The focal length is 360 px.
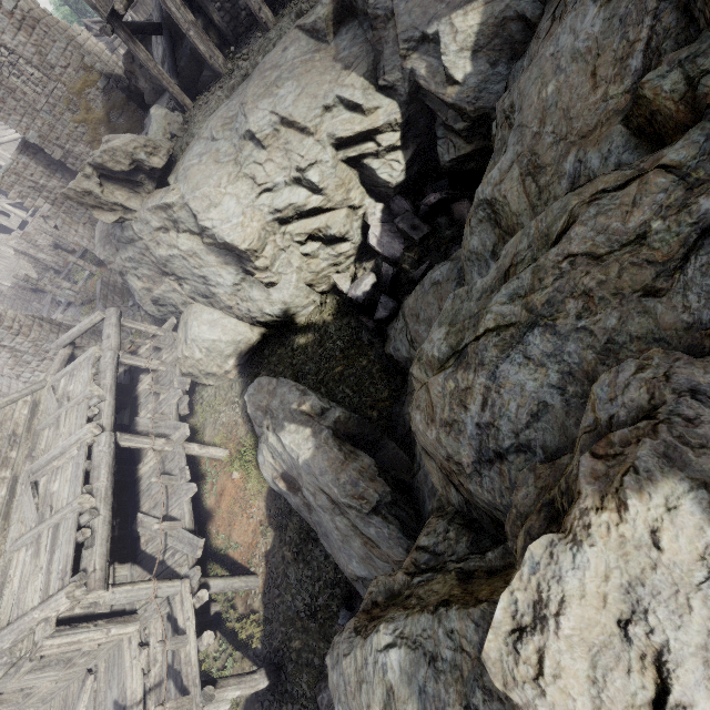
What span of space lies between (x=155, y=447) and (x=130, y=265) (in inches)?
334

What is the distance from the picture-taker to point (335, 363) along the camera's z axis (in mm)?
12148

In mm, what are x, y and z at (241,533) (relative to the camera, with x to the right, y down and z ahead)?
(-3916, 6132, 12227)

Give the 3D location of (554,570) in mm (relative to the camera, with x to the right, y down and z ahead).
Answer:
(942, 1020, 1679)

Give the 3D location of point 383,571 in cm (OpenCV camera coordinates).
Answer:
(57, 438, 718)

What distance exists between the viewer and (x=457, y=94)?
27.2 feet

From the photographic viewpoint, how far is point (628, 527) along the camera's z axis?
160 cm

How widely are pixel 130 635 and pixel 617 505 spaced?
1284 cm

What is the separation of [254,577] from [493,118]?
1418cm

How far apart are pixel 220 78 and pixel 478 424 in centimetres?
1557

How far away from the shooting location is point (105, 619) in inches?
371

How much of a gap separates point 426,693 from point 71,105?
30371 mm

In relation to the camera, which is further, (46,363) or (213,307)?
(46,363)

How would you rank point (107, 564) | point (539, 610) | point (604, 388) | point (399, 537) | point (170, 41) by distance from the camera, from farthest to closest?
point (170, 41) > point (107, 564) > point (399, 537) > point (604, 388) > point (539, 610)

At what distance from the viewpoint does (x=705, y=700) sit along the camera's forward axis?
4.47ft

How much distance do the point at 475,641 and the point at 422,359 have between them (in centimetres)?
263

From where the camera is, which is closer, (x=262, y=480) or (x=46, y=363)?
(x=262, y=480)

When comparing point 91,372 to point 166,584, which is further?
point 91,372

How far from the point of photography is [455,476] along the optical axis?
3.73 metres

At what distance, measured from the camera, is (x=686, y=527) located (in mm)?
1520

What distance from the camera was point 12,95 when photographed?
1984cm

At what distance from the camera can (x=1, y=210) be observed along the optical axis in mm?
44031

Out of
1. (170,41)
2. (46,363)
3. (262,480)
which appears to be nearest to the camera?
(262,480)
